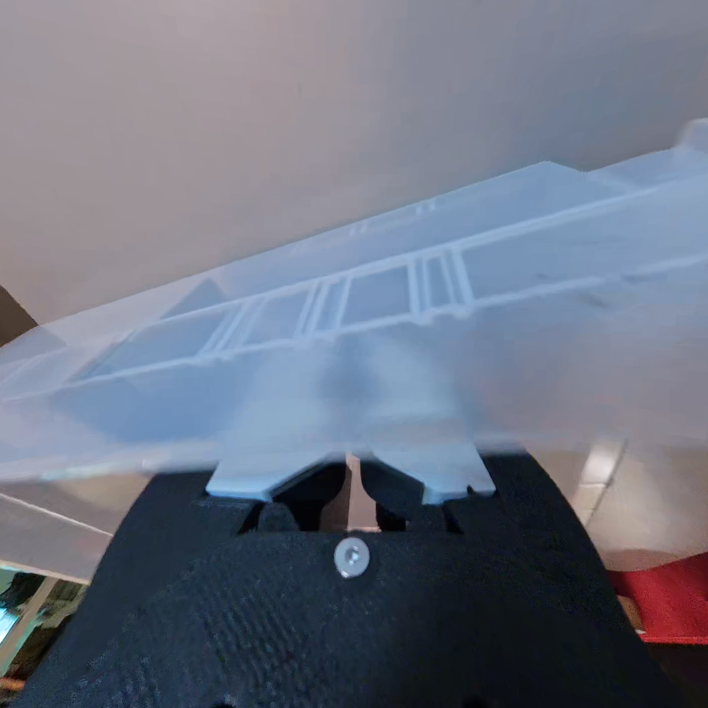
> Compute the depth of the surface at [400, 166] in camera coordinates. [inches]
Around 3.9 inches.
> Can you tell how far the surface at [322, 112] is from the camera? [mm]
Around 92 millimetres.
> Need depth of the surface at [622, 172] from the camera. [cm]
Around 6.8 centimetres.
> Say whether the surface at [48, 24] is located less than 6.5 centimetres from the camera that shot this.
No.
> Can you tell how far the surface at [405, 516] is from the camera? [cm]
Around 7.3 centimetres.
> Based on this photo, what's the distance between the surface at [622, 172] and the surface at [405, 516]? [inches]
Around 3.8 inches.
